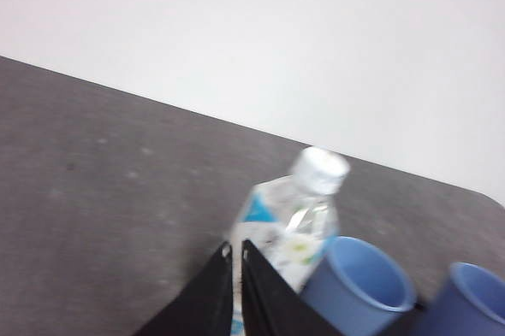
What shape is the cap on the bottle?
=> The cap is a short, round cylinder.
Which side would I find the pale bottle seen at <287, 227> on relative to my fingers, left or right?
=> right
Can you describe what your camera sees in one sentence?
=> A clear plastic bottle with a white cap and two blue cup-like objects are near the dark gripper fingers, with a dark grey tabletop and a plain white background behind them.
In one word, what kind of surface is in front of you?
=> Table
